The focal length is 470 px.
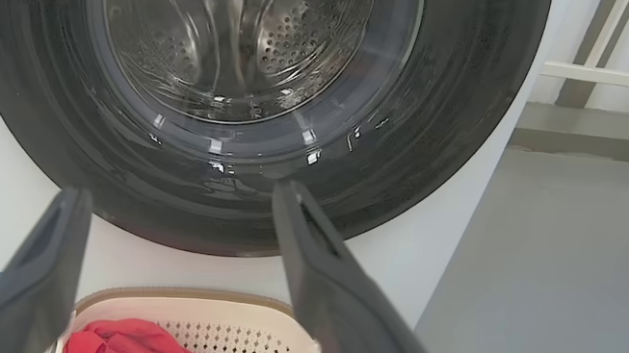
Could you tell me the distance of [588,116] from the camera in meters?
1.62

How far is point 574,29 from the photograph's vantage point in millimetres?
1446

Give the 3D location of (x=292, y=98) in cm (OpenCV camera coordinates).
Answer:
(-2.2, -7.9, 49.1)

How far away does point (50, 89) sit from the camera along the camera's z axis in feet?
1.19

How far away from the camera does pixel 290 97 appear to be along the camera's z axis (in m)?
0.49

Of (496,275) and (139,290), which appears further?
(496,275)

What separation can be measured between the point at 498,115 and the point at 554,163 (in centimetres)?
105.4

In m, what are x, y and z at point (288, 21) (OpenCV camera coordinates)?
(-0.023, -0.146, 0.447)

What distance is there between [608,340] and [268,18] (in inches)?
30.14

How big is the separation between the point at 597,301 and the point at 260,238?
0.72 metres

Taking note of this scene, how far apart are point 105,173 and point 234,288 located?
0.757 feet

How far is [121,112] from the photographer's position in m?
0.41

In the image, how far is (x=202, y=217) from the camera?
464 millimetres

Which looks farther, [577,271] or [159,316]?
[577,271]

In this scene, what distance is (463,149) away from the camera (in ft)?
1.56

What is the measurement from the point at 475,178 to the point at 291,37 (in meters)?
0.25

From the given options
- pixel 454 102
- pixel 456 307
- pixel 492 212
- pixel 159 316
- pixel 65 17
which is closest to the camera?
pixel 65 17

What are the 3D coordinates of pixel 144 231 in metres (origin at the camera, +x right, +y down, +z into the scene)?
(-0.164, 0.056, 0.456)

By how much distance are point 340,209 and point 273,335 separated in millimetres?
190

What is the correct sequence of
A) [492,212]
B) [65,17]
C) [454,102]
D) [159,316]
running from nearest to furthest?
[65,17], [454,102], [159,316], [492,212]

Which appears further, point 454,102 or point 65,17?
point 454,102

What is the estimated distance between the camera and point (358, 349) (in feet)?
0.26

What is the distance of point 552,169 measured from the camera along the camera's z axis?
1.39 m
